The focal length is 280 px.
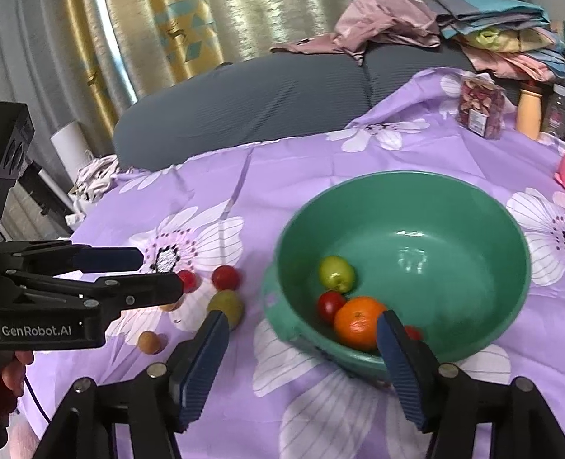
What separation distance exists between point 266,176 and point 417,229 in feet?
0.939

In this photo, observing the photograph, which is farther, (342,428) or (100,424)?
(342,428)

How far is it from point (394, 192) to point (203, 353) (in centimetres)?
24.6

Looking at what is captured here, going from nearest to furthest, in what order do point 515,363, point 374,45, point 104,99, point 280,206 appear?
point 515,363 < point 280,206 < point 374,45 < point 104,99

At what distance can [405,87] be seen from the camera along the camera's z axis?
1.677 feet

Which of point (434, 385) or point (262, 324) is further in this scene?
point (262, 324)

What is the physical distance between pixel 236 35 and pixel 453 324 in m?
1.107

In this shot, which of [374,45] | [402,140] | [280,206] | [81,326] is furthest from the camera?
[374,45]

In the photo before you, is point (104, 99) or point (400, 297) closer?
point (400, 297)

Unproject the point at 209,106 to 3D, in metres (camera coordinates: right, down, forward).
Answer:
(-0.191, -0.316, 0.653)

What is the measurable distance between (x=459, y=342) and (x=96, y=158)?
4.988ft

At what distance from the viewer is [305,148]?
53.9 centimetres

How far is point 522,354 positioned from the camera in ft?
0.479

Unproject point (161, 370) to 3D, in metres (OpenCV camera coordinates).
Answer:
(-0.039, 0.043, 0.073)

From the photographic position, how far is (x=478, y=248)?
21.5cm

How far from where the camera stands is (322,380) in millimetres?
169

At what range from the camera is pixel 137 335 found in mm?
281

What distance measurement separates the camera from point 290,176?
1.507 feet

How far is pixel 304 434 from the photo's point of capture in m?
0.144

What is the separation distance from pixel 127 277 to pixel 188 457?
13.8 centimetres

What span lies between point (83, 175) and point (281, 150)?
0.682 metres

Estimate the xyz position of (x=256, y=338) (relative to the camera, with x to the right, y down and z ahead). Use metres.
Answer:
(-0.024, 0.093, 0.225)

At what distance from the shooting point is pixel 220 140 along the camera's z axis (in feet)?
2.224
